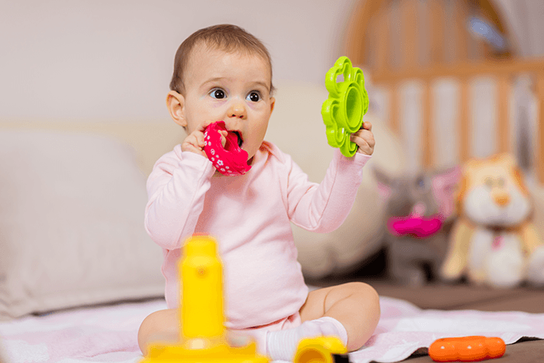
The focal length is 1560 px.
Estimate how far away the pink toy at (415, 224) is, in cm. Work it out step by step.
Edge pixels: (387, 223), (441, 227)
Physical size ≈ 8.2 cm
Size in pixels = sqrt((441 - 387)^2 + (227 - 223)^2) = 54 px
Depth = focal length * physical size / size in pixels = 1560 * 8.2 / 54 = 236.9 cm
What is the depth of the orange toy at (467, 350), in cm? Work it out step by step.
Edge pixels: (428, 351), (505, 346)
Physical size ≈ 8.3 cm
Size in pixels = sqrt((505 - 428)^2 + (351 - 346)^2) = 77 px
Depth = focal length * physical size / size in pixels = 1560 * 8.3 / 77 = 168.2 cm
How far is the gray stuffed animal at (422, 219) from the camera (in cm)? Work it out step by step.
Edge pixels: (420, 174), (420, 285)
Physical size ≈ 16.8 cm
Size in pixels = 285 - 174 = 111 px
Depth = focal length * physical size / size in pixels = 1560 * 16.8 / 111 = 236.1 cm
